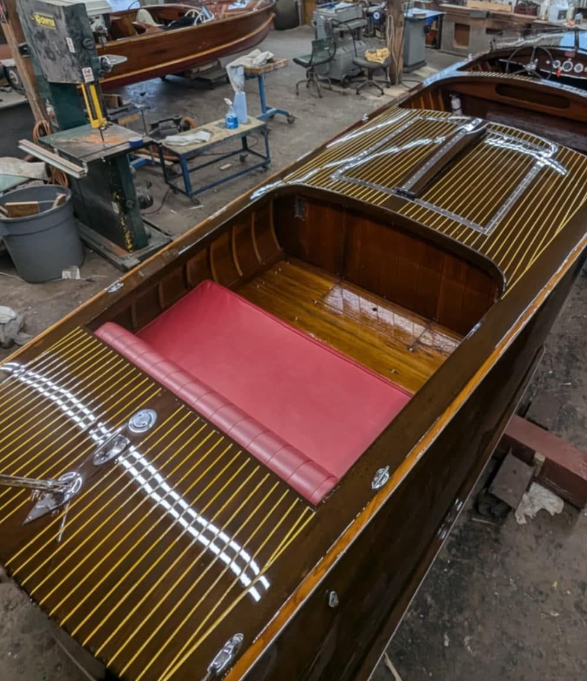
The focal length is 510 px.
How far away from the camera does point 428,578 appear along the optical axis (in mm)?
2007

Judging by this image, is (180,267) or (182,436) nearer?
(182,436)

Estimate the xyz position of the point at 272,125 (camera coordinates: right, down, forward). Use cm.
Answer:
(-24, -247, 589)

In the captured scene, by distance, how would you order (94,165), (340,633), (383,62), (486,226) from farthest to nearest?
(383,62), (94,165), (486,226), (340,633)

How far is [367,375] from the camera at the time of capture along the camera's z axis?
2.02 metres

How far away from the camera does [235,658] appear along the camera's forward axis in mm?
1088

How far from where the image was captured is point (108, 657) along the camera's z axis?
43.7 inches

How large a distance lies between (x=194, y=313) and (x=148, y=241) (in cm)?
185

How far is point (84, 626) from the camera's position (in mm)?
1153

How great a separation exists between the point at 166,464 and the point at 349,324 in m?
1.32

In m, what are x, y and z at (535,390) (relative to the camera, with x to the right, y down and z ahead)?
(1.31, 0.27, 2.68)

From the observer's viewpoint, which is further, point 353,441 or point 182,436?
point 353,441

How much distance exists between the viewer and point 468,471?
6.21ft

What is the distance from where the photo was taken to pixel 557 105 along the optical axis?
132 inches

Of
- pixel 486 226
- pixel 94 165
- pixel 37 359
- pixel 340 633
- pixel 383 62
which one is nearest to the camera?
pixel 340 633

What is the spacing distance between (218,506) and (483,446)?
1160 mm

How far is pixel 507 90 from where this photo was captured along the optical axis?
349cm

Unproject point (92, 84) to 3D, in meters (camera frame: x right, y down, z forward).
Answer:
(-1.26, -1.61, 3.27)

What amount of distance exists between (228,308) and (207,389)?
2.32 ft

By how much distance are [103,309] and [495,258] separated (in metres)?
1.56

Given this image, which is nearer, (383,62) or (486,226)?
(486,226)

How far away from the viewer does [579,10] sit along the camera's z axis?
20.8 feet

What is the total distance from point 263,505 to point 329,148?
2195mm
